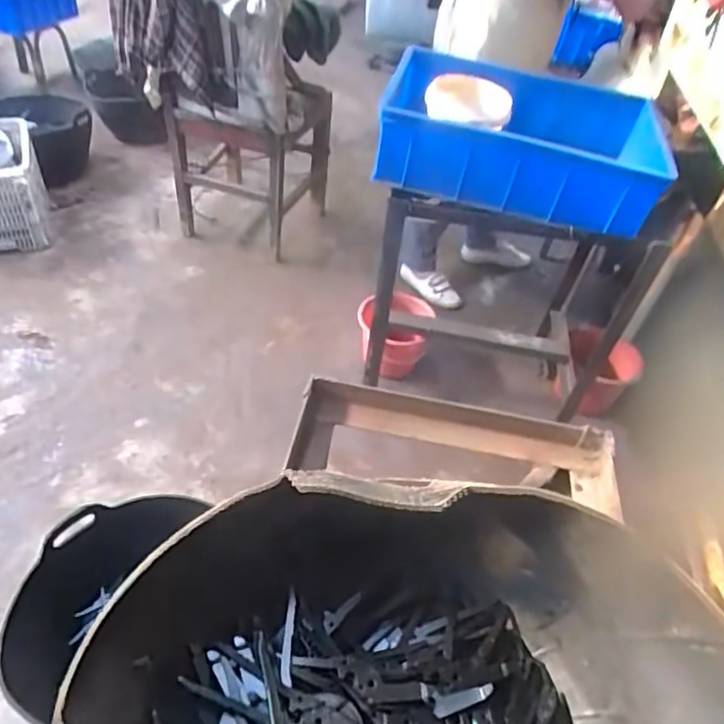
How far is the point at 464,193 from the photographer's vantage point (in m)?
1.092

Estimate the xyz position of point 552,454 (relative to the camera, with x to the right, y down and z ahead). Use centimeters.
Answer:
(23.3, 11.3, 72.5)

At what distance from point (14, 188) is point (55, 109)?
703mm

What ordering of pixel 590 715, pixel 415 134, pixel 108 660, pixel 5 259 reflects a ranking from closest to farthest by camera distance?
pixel 108 660 < pixel 590 715 < pixel 415 134 < pixel 5 259

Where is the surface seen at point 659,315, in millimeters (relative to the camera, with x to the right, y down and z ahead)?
(877, -136, 1749)

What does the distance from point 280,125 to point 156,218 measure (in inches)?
32.86

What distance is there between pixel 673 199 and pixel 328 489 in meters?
1.377

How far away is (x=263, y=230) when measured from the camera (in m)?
2.077

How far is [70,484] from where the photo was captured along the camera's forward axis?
1377mm

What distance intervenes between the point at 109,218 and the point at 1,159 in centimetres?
40.3

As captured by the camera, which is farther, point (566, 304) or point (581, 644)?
point (566, 304)

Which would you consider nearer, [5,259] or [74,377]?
[74,377]

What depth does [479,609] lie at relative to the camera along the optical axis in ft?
1.775

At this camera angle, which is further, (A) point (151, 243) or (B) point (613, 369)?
(A) point (151, 243)

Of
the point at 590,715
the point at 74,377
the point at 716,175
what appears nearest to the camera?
the point at 590,715

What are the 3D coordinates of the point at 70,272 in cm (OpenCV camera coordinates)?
(-97.8, -30.1, 199.1)

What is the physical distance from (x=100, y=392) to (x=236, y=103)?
2.800 ft

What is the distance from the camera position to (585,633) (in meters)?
0.496

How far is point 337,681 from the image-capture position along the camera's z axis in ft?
1.553

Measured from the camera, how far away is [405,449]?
28.92 inches

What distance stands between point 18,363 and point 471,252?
1.526m

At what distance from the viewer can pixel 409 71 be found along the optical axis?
45.86 inches

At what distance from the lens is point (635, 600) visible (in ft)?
1.508
